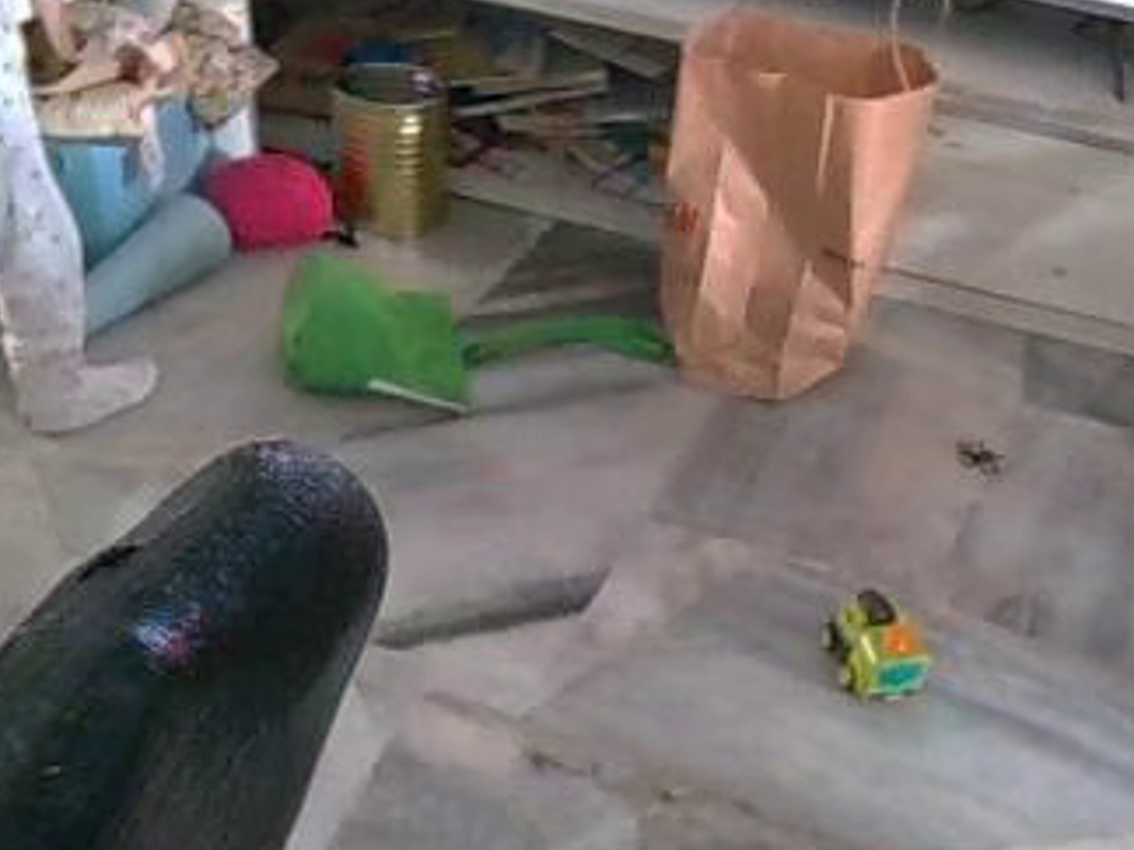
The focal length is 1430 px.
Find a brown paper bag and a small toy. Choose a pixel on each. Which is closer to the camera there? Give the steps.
Brown paper bag: pixel (796, 138), depth ≈ 143.5 cm
Small toy: pixel (873, 641), depth ≈ 118.2 cm
Comparison: 118.2 < 143.5
Answer: small toy
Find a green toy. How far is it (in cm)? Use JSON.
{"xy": [351, 330], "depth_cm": 143.7}
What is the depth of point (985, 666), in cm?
125.2
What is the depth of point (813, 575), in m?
1.326
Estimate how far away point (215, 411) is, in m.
1.422
